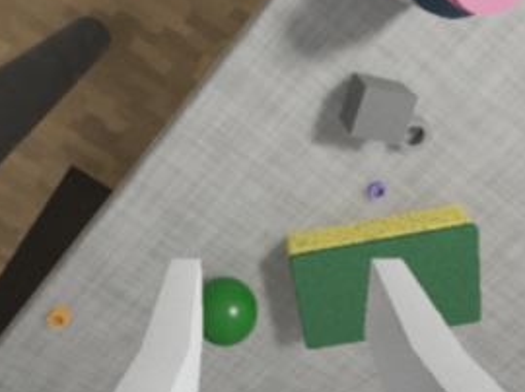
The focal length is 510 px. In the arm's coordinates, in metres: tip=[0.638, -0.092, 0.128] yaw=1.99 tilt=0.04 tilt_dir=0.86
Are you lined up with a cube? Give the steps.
Cube: at (378, 109)
Going straight down, the gripper lands at: (245, 55)
Error right in the picture ≈ 0.070 m
Error up in the picture ≈ -0.022 m
Picture right, in the arm's axes = (cos(yaw), sin(yaw)) = (cos(1.99), sin(1.99)) = (-0.407, 0.913)
Picture up, in the arm's axes = (-sin(yaw), cos(yaw)) = (-0.913, -0.407)
Move = error right × picture right + error up × picture up = 0.070 × (-0.407, 0.913) + (-0.022) × (-0.913, -0.407) = (-0.008, 0.073) m
New position = tip + move = (0.638, -0.092) + (-0.008, 0.073) = (0.630, -0.019) m
Length of the move = √((-0.008)² + 0.073²) = 0.073 m
Lined up (within 0.02 m)? 0.073 ≥ 0.02, so no
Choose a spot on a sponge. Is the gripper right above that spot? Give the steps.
Sponge: at (347, 263)
Going straight down, the gripper lands at: (245, 55)
Error right in the picture ≈ 0.061 m
Error up in the picture ≈ -0.123 m
Picture right, in the arm's axes = (cos(yaw), sin(yaw)) = (cos(1.99), sin(1.99)) = (-0.407, 0.913)
Picture up, in the arm's axes = (-sin(yaw), cos(yaw)) = (-0.913, -0.407)
Move = error right × picture right + error up × picture up = 0.061 × (-0.407, 0.913) + (-0.123) × (-0.913, -0.407) = (0.087, 0.106) m
New position = tip + move = (0.638, -0.092) + (0.087, 0.106) = (0.725, 0.014) m
Length of the move = √(0.087² + 0.106²) = 0.137 m
Lined up (within 0.02 m)? 0.137 ≥ 0.02, so no
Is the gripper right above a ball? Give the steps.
Ball: at (228, 311)
Going straight down, the gripper lands at: (245, 55)
Error right in the picture ≈ -0.011 m
Error up in the picture ≈ -0.150 m
Picture right, in the arm's axes = (cos(yaw), sin(yaw)) = (cos(1.99), sin(1.99)) = (-0.407, 0.913)
Picture up, in the arm's axes = (-sin(yaw), cos(yaw)) = (-0.913, -0.407)
Move = error right × picture right + error up × picture up = -0.011 × (-0.407, 0.913) + (-0.150) × (-0.913, -0.407) = (0.141, 0.051) m
New position = tip + move = (0.638, -0.092) + (0.141, 0.051) = (0.779, -0.041) m
Length of the move = √(0.141² + 0.051²) = 0.150 m
Lined up (within 0.02 m)? 0.150 ≥ 0.02, so no
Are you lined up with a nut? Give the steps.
Nut: at (418, 137)
Going straight down, the gripper lands at: (245, 55)
Error right in the picture ≈ 0.105 m
Error up in the picture ≈ -0.050 m
Picture right, in the arm's axes = (cos(yaw), sin(yaw)) = (cos(1.99), sin(1.99)) = (-0.407, 0.913)
Picture up, in the arm's axes = (-sin(yaw), cos(yaw)) = (-0.913, -0.407)
Move = error right × picture right + error up × picture up = 0.105 × (-0.407, 0.913) + (-0.050) × (-0.913, -0.407) = (0.003, 0.116) m
New position = tip + move = (0.638, -0.092) + (0.003, 0.116) = (0.641, 0.024) m
Length of the move = √(0.003² + 0.116²) = 0.116 m
Lined up (within 0.02 m)? 0.116 ≥ 0.02, so no
